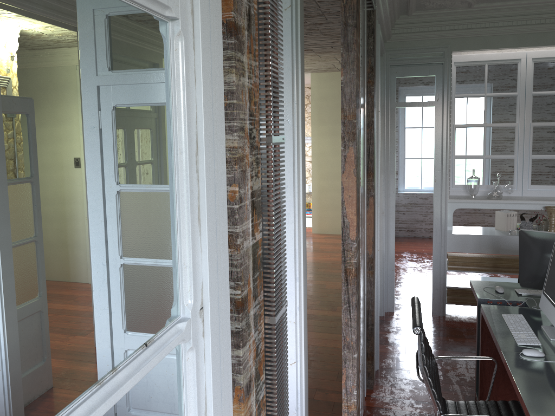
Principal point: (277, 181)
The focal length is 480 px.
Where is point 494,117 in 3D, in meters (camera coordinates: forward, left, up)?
(4.95, -2.23, 0.66)

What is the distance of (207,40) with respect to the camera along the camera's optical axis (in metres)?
0.77

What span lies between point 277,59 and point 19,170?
0.73 metres

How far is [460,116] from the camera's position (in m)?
5.03

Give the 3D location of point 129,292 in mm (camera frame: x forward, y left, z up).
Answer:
(604, 186, -140)

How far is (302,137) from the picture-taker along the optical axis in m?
2.50

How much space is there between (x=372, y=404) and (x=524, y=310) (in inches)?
47.5

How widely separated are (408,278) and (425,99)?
251 centimetres

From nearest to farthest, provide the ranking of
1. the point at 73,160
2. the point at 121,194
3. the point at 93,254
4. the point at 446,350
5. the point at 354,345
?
the point at 73,160, the point at 93,254, the point at 121,194, the point at 354,345, the point at 446,350

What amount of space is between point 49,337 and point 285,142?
2.05m

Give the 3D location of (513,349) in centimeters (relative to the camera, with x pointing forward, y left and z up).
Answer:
(254, -125, -89)

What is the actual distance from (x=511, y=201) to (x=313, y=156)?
15.1 feet

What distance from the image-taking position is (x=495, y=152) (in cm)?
498

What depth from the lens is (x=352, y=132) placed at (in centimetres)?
212

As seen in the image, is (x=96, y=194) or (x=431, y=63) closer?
(x=96, y=194)

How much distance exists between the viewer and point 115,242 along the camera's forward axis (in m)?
0.57

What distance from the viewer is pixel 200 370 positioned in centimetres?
78

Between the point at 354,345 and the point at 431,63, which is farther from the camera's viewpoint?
the point at 431,63

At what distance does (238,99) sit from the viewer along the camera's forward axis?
877 mm

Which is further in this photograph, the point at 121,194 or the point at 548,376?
the point at 548,376

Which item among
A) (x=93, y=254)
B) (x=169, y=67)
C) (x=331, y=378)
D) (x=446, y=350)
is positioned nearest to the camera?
(x=93, y=254)

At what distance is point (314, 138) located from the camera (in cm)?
889

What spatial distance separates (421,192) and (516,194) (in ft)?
11.9
